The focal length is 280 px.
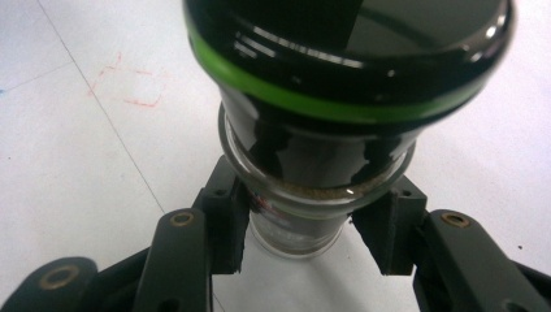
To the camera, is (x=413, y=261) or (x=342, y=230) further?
(x=342, y=230)

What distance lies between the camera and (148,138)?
147 mm

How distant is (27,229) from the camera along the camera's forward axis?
12.6cm

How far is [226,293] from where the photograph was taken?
113mm

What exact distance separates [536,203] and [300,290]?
0.12m

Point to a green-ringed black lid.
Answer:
(345, 59)

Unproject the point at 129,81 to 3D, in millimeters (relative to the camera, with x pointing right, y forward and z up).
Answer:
(-86, 166, 45)

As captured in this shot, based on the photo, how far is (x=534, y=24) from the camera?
19.1 centimetres

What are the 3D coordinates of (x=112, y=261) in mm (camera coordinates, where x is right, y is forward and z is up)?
(-69, 119, -45)

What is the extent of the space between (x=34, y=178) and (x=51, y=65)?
0.254 feet

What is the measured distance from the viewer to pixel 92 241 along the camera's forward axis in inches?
4.84

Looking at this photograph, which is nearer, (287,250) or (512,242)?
(287,250)

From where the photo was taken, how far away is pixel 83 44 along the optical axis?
0.18 meters

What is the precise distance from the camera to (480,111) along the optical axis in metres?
0.16

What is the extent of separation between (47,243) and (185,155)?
7.0cm

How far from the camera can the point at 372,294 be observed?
0.11 metres

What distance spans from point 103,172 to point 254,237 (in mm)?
83

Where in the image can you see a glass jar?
[306, 195]

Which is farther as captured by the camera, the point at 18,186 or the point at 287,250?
the point at 18,186
